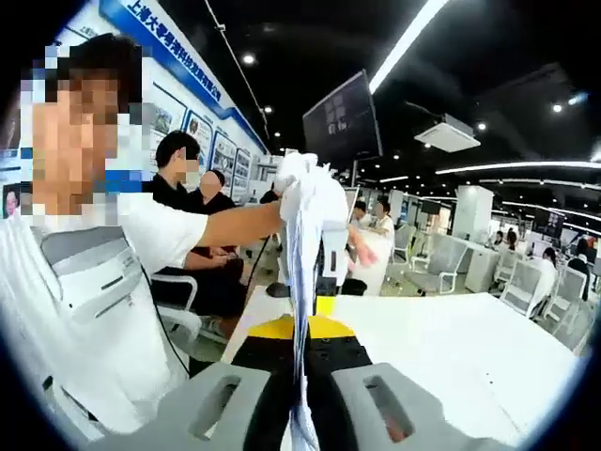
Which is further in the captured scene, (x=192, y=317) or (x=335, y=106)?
(x=335, y=106)

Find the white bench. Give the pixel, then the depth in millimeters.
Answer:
(451, 348), 342 millimeters

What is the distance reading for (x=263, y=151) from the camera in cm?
537.4

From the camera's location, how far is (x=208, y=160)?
2.378 m

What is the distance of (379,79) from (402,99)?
3.339 ft

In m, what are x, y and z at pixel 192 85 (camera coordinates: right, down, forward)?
(-1.161, -1.517, 1.448)

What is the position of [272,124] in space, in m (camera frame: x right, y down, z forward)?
(-0.724, -2.658, 4.518)

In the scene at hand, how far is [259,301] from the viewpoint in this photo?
55.5cm

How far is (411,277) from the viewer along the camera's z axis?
1.919m

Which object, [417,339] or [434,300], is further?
[434,300]

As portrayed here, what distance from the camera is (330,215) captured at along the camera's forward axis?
0.728 feet

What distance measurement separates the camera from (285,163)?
8.86 inches

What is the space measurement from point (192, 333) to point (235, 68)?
3.267 m

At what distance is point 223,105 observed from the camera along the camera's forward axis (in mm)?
2411

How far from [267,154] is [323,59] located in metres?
3.801

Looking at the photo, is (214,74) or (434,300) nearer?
(434,300)

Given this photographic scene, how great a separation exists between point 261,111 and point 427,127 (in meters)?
3.327

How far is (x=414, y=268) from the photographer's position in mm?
2214
